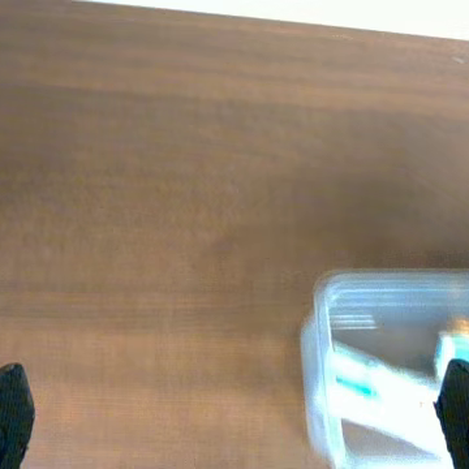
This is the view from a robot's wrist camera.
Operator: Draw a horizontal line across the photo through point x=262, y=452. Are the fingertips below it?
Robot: No.
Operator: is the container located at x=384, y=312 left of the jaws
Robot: No.
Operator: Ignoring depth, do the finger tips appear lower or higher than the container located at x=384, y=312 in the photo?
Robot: The finger tips are lower in the photo.
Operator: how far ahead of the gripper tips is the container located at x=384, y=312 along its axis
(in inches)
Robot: Around 9.9 in forward.
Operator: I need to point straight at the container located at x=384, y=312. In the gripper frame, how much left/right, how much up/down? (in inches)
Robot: Move the gripper 5.3 in right and 6.5 in down.
